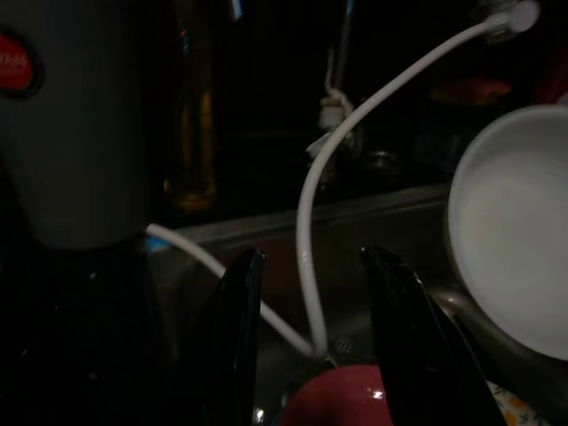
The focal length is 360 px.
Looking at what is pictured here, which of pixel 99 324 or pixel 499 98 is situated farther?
pixel 499 98

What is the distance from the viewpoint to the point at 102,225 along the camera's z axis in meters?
0.327

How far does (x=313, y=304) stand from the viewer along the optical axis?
274mm

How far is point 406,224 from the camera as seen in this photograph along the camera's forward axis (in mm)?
531

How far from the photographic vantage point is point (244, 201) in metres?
0.452

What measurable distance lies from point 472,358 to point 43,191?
12.98 inches

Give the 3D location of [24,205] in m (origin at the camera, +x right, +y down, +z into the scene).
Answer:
(-0.226, -0.002, 0.310)

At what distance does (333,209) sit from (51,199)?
0.316 m

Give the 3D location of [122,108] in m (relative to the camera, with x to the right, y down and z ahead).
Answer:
(-0.136, -0.083, 0.301)

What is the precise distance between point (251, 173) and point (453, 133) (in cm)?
31.8

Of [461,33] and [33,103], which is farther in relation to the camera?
[461,33]

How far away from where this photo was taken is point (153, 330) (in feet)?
0.884

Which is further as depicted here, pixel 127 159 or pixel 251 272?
pixel 127 159

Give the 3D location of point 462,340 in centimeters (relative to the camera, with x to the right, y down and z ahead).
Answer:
(3.6, 2.7, 7.3)

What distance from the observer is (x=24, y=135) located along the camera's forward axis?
27.2 cm

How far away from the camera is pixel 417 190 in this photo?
0.539 meters

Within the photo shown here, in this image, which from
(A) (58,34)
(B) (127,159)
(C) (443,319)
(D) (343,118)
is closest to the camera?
(C) (443,319)

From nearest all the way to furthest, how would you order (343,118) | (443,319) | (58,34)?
(443,319), (58,34), (343,118)

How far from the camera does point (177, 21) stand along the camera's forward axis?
32.9 cm

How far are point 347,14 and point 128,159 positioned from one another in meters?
0.299

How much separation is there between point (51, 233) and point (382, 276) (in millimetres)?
324

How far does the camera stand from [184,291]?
0.347m

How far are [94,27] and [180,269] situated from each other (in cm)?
22.1
